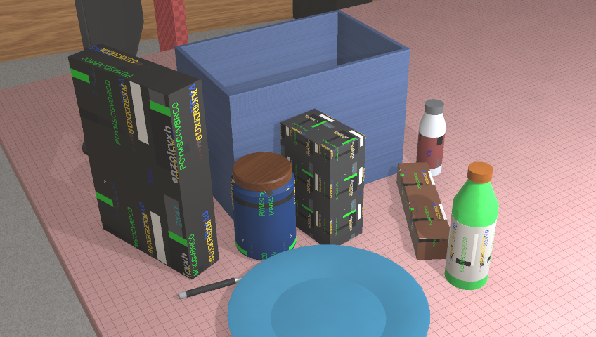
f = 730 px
Operator: The spot at pixel column 76, row 156 or the box at column 423, row 210, which one's closer? Tell me briefly.
Robot: The box at column 423, row 210 is the nearer one.
Operator: The spot at pixel column 374, row 177 or the pen at column 208, row 288, which one's closer? Tell me briefly.
Robot: The pen at column 208, row 288 is the nearer one.
Operator: The jar at column 263, row 205 or the spot at pixel column 55, row 331, which one's closer? Tell me briefly.
Robot: The jar at column 263, row 205 is the nearer one.
